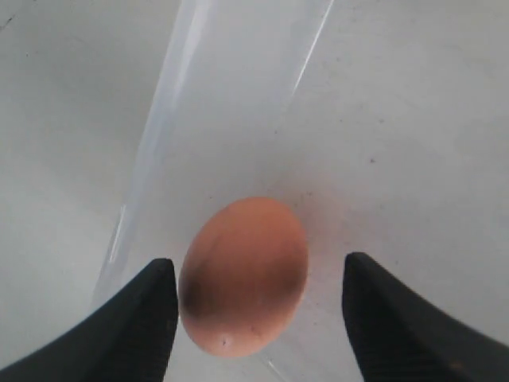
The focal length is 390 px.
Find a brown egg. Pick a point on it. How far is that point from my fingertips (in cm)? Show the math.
Where the fingertips would meet: at (258, 285), depth ≈ 12.0 cm
Brown egg: at (244, 272), depth ≈ 11.6 cm
Ahead = object depth − fingertip depth = 11.6 − 12.0 = -0.4 cm
Right of the fingertips ≈ -0.4 cm
Down from the fingertips ≈ -0.5 cm
Distance = √(ahead² + right² + down²) = √((-0.4)² + (-0.4)² + (-0.5)²) = 0.8 cm
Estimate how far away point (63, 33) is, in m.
0.22
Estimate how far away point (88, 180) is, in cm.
22.4
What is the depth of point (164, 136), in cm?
18.9
